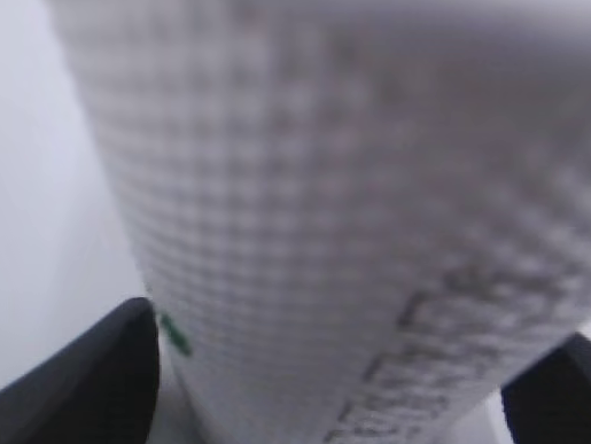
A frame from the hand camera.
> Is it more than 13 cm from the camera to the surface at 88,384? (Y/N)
N
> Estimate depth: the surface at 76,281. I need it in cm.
Estimated at 14.8 cm.
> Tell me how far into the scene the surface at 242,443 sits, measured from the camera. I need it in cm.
I'd say 10.2 cm.
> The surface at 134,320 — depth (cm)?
Looks like 10.8 cm.
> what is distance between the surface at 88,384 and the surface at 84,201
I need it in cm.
Best guess: 8.8 cm.
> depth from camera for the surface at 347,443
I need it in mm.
The camera is 84 mm from the surface at 347,443.
